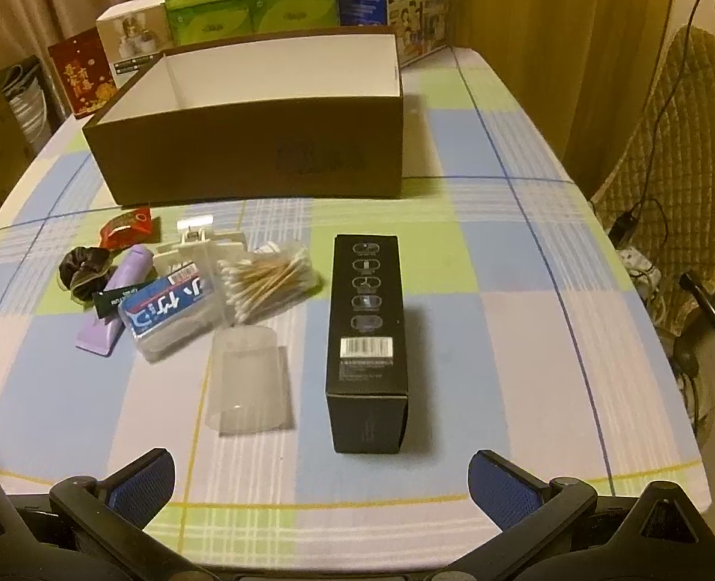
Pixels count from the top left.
depth of pixel (x=269, y=448)
Answer in centimeters. Reply in plain English.
Answer: 29 centimeters, roughly.
Estimate the camera's range to pixel (x=92, y=524). Answer in centimeters. Reply in plain English.
Answer: I'd say 6 centimeters.
Which object, pixel (x=519, y=552) or pixel (x=251, y=289), has more distance to the camera? Reply in plain English.
Answer: pixel (x=251, y=289)
Identify whichever of pixel (x=360, y=494) and pixel (x=633, y=225) lies farther from the camera. Reply in plain English.
Answer: Pixel (x=633, y=225), I'd say.
Measure how far pixel (x=256, y=427) and pixel (x=251, y=289) are from each other. Answer in centimeters. Reply in plain English.
Answer: About 11 centimeters apart.
